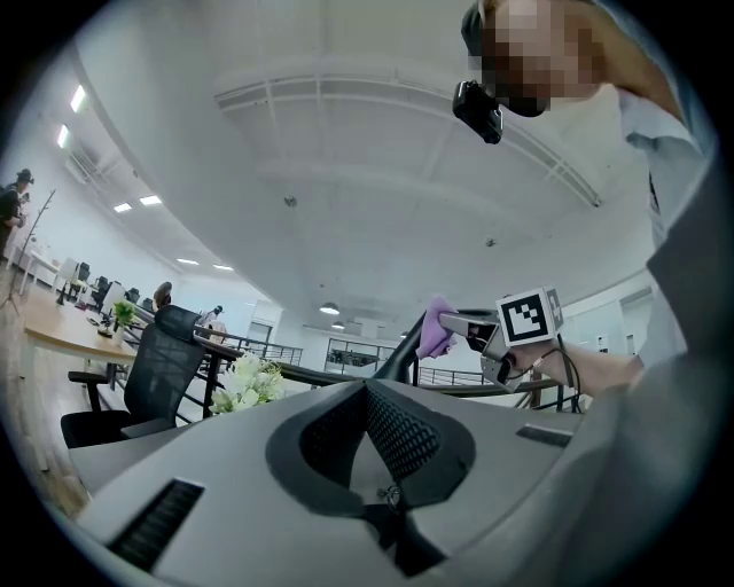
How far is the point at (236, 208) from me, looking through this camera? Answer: Approx. 215.9 cm
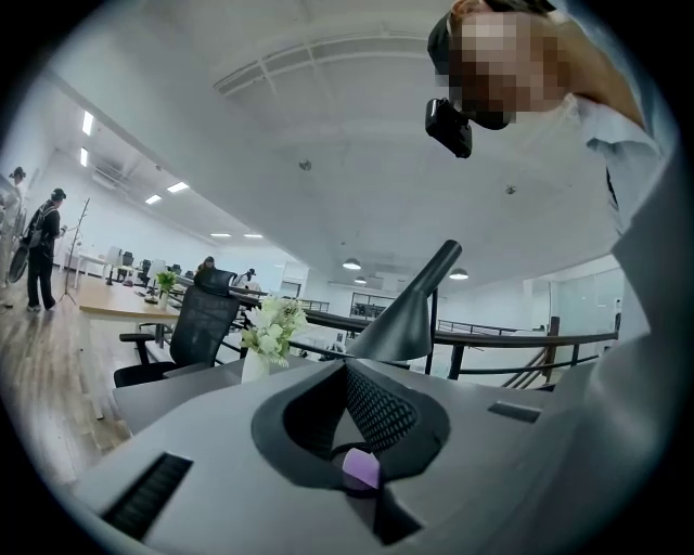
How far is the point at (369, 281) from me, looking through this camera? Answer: Approx. 744.0 cm
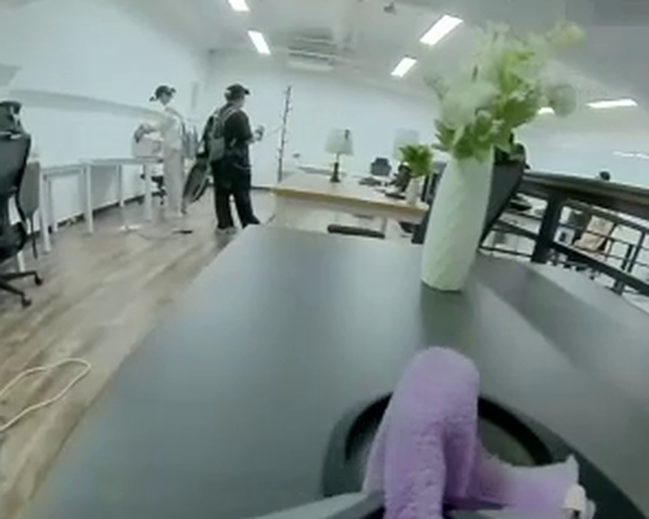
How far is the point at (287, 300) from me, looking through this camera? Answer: Approx. 35.8 cm
